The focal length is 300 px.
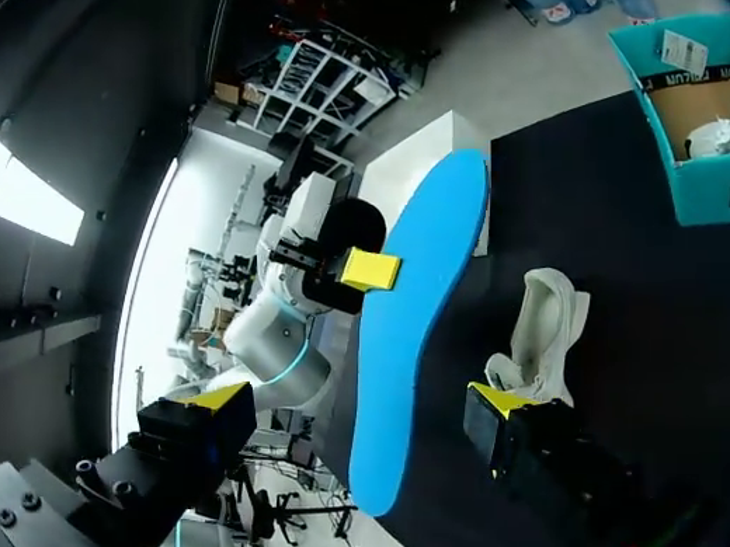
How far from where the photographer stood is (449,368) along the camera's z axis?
0.561 meters

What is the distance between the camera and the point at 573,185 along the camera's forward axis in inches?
16.65

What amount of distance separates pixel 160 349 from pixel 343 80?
464.8 cm

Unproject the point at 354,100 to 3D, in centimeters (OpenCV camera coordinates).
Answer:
(-14.9, -259.7, 387.5)

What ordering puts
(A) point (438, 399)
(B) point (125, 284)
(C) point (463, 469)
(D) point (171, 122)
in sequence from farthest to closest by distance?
(D) point (171, 122) > (B) point (125, 284) > (A) point (438, 399) > (C) point (463, 469)

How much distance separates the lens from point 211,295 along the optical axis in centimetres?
402.3

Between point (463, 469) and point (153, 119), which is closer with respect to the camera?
point (463, 469)

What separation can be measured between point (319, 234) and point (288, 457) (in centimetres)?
199.5

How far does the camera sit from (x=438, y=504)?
43.7 centimetres

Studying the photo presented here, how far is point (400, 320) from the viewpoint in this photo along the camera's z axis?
166mm

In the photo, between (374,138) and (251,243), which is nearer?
(374,138)

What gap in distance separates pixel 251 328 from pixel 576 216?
54.8 cm

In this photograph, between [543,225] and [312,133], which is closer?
[543,225]

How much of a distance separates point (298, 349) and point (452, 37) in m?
3.781

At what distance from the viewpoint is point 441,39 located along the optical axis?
2.743 meters

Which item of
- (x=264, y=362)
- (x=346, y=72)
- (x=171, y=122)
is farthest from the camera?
(x=171, y=122)

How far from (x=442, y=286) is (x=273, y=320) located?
301mm

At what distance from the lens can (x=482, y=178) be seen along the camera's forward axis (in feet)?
0.498

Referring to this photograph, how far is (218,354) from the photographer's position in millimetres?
3942

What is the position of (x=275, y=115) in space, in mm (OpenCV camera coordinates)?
(-1470, -2639, 4255)

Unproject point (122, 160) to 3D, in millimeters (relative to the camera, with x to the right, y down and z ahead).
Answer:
(-3737, -1789, 3170)

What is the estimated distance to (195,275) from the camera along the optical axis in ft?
4.586

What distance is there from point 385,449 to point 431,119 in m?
2.793
